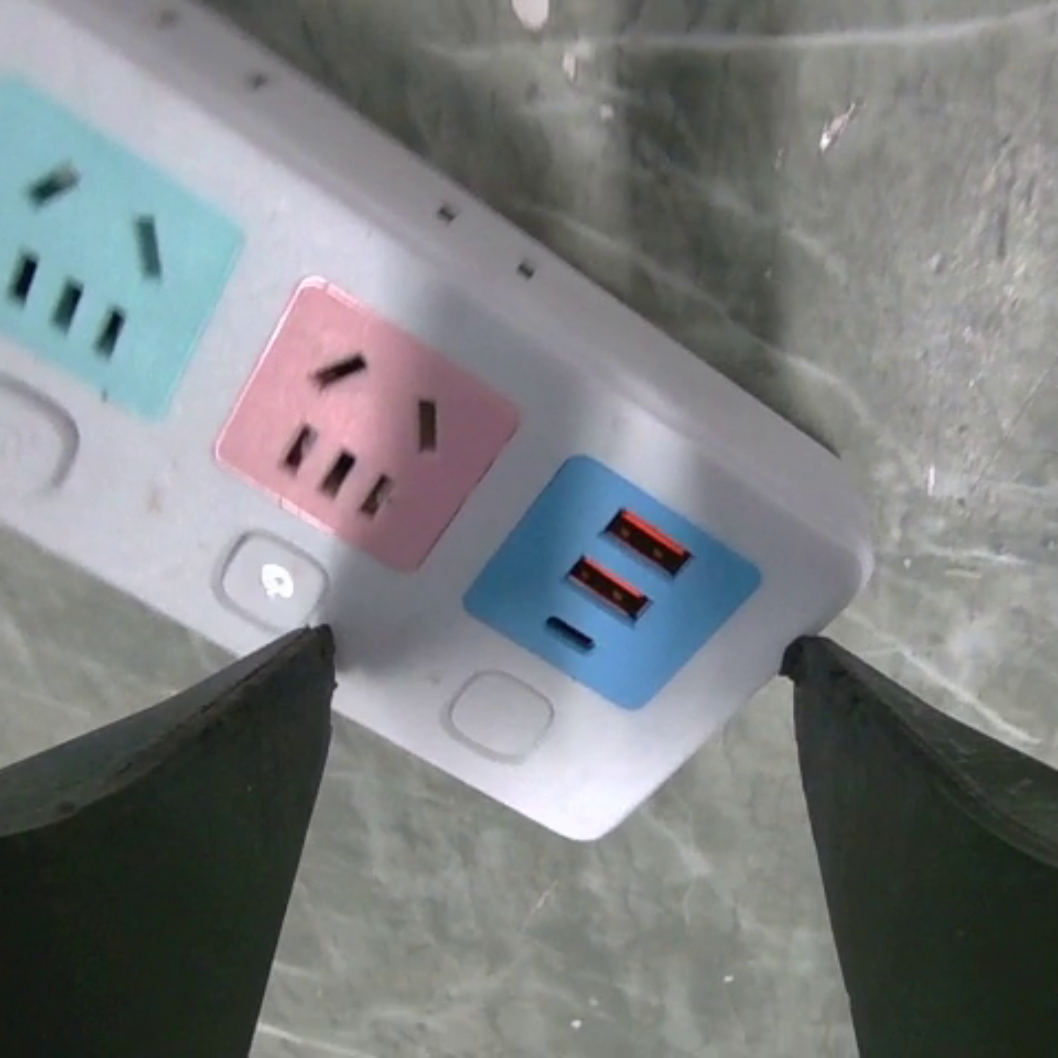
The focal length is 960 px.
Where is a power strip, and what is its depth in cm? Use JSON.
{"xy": [60, 252], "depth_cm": 12.2}
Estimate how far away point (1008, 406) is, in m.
0.154
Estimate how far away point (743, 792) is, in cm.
20.2
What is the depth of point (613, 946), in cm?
23.1
